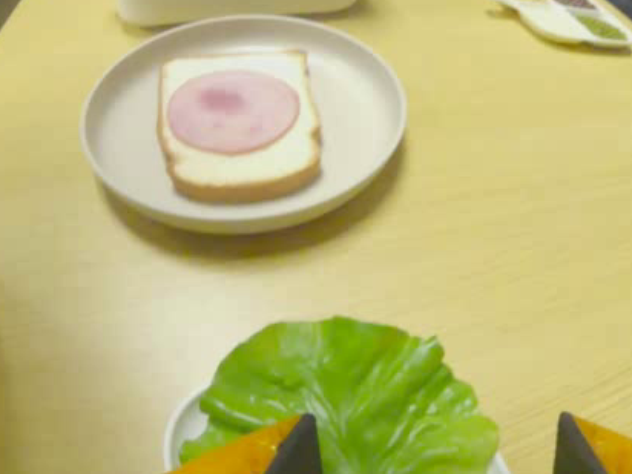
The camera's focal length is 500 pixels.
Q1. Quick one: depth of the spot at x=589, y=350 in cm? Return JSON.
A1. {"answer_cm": 23.5}

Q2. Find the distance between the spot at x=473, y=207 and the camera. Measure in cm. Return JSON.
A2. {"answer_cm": 29.2}

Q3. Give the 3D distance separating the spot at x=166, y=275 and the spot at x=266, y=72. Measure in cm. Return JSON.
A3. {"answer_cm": 16.1}

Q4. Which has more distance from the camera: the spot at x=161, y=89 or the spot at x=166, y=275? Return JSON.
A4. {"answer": "spot at x=161, y=89"}

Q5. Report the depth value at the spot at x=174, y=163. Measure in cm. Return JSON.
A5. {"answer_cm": 26.4}

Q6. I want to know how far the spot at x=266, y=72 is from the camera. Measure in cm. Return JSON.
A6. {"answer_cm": 31.4}

